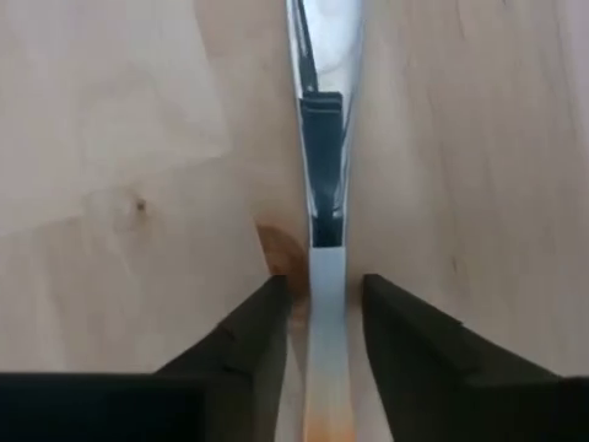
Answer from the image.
What's the depth of the spot at pixel (507,182) in this frame? No need to be exact. 0.10 m
depth from camera for the spot at pixel (190,269)
No need to be exact. 0.10 m
Please report the distance between the lens and the spot at pixel (90,307). No need to be exact. 0.11 m
Taking depth into account, what's the distance between the spot at pixel (90,307) and the spot at pixel (328,263)? No need to be exact. 0.07 m
